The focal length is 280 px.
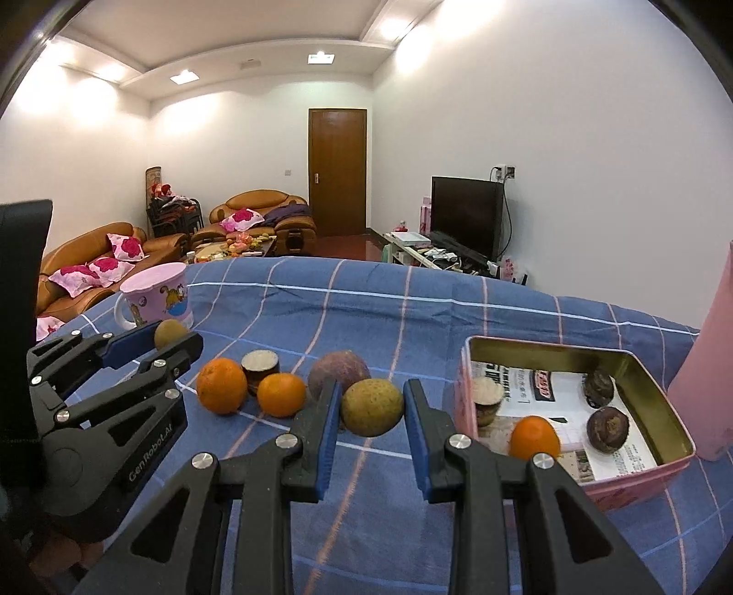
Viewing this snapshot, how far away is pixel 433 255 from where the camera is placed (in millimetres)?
1778

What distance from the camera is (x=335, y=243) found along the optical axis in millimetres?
3944

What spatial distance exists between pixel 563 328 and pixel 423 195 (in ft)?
8.247

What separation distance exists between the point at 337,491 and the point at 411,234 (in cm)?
222.6

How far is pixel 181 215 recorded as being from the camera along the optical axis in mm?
3020

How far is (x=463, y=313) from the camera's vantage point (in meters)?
0.287

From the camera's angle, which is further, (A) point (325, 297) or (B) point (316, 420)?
(A) point (325, 297)

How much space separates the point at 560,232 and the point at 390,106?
295.9 cm

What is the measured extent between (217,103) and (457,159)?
146.26 inches

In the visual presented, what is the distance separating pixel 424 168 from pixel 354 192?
6.566 ft

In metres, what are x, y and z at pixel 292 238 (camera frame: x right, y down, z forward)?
(-0.901, -0.899, 3.110)

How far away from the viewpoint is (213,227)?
3033mm

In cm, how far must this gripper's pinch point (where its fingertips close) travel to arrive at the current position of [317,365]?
8.5

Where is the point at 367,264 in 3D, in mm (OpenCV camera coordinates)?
(-2, -64, 348)

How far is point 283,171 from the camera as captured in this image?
367.6 centimetres

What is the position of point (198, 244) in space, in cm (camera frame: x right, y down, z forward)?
(-200.5, -83.7, 279.3)

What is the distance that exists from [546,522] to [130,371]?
14.37 inches

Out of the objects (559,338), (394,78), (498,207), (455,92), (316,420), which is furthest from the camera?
(394,78)

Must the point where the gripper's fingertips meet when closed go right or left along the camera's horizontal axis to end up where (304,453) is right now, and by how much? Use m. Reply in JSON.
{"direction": "left", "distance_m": 0.020}

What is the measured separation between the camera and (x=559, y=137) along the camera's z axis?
0.909m

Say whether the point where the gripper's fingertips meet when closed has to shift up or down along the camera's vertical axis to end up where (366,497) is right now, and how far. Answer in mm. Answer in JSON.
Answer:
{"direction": "down", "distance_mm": 76}

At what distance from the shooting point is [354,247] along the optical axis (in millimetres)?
3747

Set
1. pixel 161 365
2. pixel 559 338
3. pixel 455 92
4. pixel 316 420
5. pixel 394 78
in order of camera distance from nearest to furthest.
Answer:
pixel 316 420, pixel 161 365, pixel 559 338, pixel 455 92, pixel 394 78

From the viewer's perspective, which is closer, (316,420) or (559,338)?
(316,420)

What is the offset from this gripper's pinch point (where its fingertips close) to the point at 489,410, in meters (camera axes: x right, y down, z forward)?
(0.087, 0.033, 0.055)

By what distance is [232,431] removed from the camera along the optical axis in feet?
0.618

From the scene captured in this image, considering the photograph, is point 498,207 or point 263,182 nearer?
point 498,207
